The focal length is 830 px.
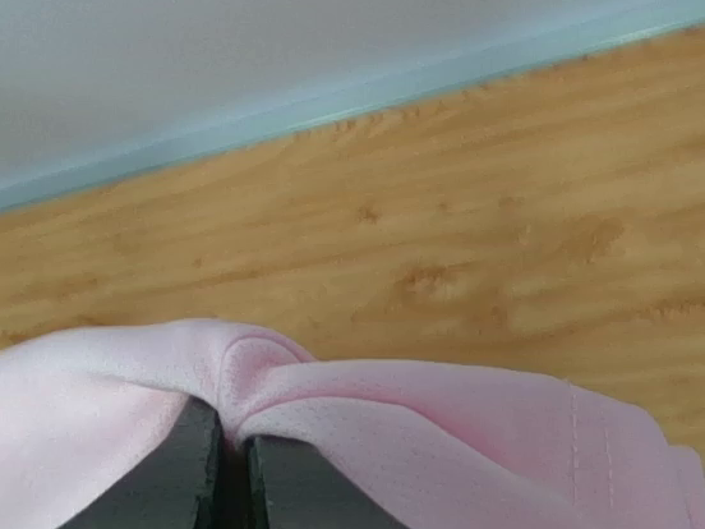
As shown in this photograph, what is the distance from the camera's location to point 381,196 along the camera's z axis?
0.64 metres

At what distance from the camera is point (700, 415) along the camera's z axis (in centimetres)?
52.1

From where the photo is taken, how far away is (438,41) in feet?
2.10

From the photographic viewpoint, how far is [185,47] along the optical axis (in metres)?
0.62

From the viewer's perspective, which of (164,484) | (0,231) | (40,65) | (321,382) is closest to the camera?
(164,484)

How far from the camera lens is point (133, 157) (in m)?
0.73

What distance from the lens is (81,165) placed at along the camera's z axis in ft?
2.45

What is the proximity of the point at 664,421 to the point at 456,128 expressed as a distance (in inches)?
10.07

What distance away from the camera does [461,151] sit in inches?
25.01

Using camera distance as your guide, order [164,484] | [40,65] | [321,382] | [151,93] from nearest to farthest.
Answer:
[164,484], [321,382], [40,65], [151,93]

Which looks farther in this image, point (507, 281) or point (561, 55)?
point (561, 55)

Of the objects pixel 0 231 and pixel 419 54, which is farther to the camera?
pixel 0 231

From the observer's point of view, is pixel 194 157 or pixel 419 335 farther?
pixel 194 157

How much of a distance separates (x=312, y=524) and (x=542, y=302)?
513 mm

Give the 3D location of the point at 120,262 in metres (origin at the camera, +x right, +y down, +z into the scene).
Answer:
(-0.204, -0.002, 0.706)

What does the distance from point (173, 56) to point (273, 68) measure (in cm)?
8.0

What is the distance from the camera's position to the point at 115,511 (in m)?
0.08

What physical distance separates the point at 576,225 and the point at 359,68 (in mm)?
208

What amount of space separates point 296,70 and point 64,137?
8.75 inches

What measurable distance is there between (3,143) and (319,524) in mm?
718

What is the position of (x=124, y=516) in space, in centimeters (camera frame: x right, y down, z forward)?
(-2.2, 2.5, 7.8)

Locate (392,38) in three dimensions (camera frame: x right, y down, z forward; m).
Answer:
(0.028, -0.169, 0.632)

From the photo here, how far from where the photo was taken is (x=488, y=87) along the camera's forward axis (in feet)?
2.12
